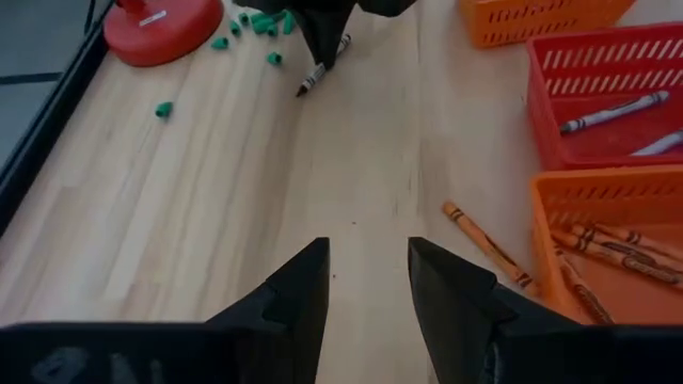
Q1. What depth does the camera see the orange tray at <619, 230> at?
A1. 8.8 inches.

Q2. Does aligning the hand with the orange tray at <619, 230> involve moving right?
A2. Yes.

